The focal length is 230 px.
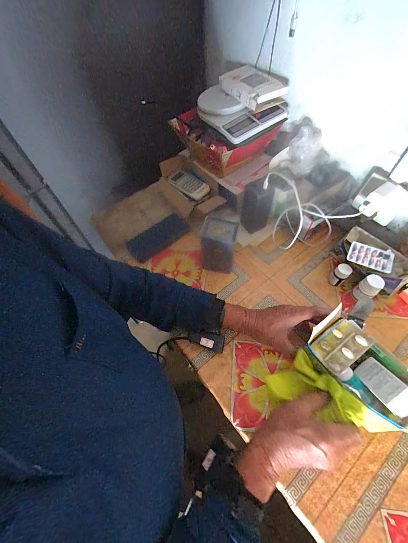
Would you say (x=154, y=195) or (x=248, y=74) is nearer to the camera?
(x=248, y=74)

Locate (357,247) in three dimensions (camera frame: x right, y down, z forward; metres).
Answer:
(0.336, -0.052, 0.508)

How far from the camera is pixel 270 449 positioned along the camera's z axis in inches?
12.53

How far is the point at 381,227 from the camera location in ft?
1.78

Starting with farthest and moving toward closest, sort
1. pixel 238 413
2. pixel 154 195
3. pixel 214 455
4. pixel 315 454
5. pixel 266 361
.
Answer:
pixel 154 195 → pixel 266 361 → pixel 238 413 → pixel 214 455 → pixel 315 454

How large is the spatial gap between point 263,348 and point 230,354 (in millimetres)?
68

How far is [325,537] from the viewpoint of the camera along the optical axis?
33.1 centimetres

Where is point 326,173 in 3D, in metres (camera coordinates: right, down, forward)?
(0.287, -0.230, 0.543)

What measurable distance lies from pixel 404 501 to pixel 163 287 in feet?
1.63

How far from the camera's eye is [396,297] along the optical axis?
1.671ft

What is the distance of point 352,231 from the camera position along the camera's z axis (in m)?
0.54

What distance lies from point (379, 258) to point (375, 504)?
16.47 inches

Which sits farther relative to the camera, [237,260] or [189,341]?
[237,260]

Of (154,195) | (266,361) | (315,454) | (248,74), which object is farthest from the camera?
(154,195)

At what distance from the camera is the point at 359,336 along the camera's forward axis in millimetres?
365

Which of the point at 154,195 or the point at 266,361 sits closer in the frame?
the point at 266,361

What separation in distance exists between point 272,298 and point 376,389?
24.2cm

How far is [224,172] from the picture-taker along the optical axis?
2.001 feet

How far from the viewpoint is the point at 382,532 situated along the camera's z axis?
32.9cm

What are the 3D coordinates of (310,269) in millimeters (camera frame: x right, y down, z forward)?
(256, -6, 560)

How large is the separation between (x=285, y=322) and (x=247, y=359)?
11.0 cm

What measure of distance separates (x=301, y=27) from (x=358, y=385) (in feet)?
2.21

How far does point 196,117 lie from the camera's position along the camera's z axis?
61.7cm
